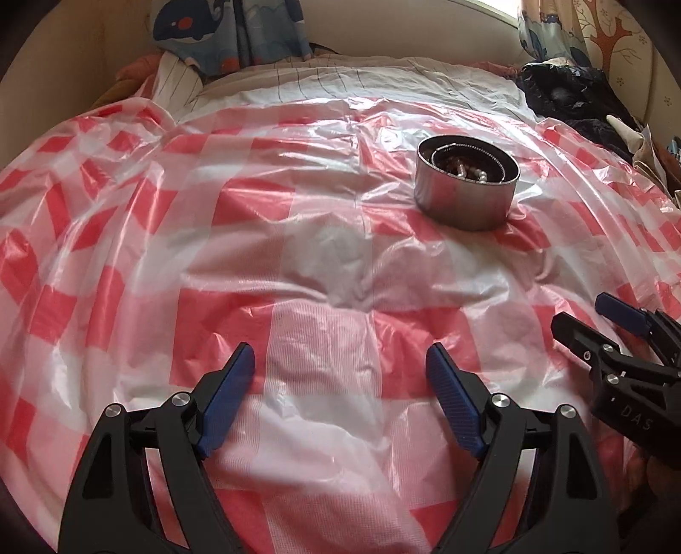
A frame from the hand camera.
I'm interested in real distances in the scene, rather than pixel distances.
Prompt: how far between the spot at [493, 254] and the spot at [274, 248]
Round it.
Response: I'd say 0.16m.

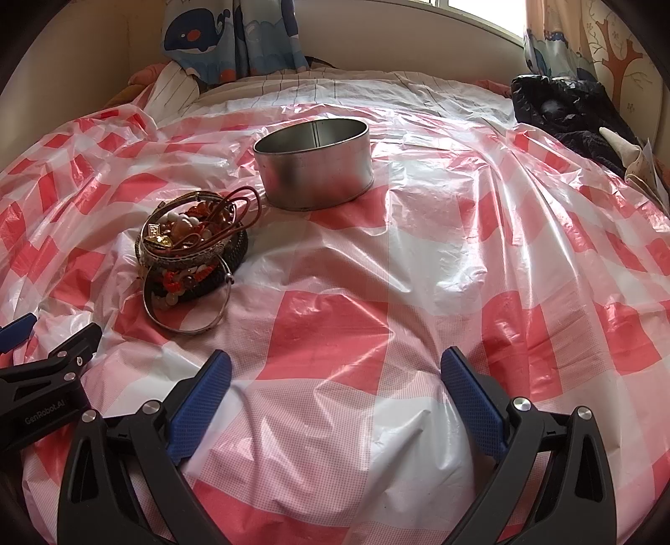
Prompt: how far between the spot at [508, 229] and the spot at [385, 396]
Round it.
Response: I'd say 0.15m.

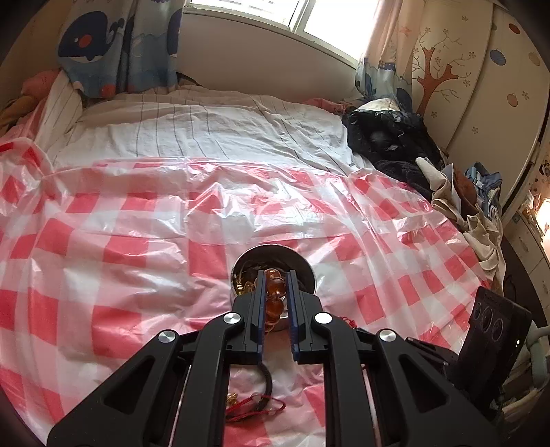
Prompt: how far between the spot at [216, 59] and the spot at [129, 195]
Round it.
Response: I'd say 0.80m.

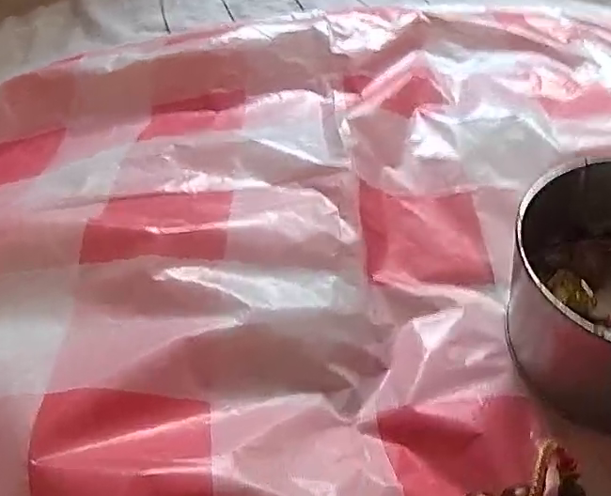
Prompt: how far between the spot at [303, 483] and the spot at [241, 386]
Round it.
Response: I'd say 0.04m.

